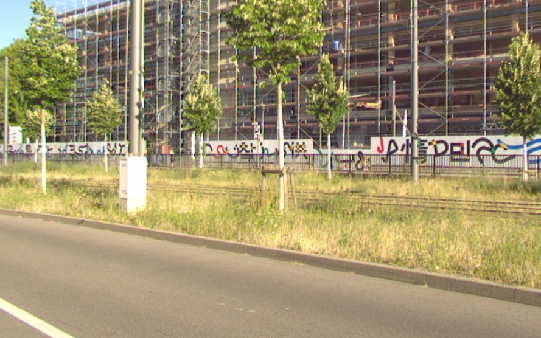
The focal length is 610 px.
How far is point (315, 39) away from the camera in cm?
1237

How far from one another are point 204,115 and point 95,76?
151 feet

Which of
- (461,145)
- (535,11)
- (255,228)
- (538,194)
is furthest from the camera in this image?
(535,11)

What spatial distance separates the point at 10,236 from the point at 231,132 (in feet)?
175

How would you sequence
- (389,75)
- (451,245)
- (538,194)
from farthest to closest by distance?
(389,75) → (538,194) → (451,245)

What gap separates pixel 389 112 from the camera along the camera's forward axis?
169ft

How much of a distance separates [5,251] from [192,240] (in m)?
2.79

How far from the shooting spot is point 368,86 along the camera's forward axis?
57.9 m

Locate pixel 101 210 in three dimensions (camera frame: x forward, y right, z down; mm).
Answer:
(13392, -3626, 867)

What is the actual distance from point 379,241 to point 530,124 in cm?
1681

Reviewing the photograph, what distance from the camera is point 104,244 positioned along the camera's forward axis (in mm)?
9913

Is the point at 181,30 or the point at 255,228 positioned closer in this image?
the point at 255,228

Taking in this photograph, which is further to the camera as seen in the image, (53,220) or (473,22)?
(473,22)

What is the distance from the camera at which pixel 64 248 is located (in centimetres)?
969

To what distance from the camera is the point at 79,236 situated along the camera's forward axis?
1089cm

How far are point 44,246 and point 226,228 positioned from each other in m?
2.88

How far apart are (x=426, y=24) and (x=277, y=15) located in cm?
3997

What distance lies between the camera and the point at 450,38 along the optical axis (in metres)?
47.8

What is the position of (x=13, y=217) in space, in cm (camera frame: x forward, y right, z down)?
(1451, -595, 110)

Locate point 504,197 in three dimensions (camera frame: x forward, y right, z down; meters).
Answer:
(21.47, 8.43, 1.00)

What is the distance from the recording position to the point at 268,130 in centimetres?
5980

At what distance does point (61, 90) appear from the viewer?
65.0 feet

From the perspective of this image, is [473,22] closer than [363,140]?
Yes
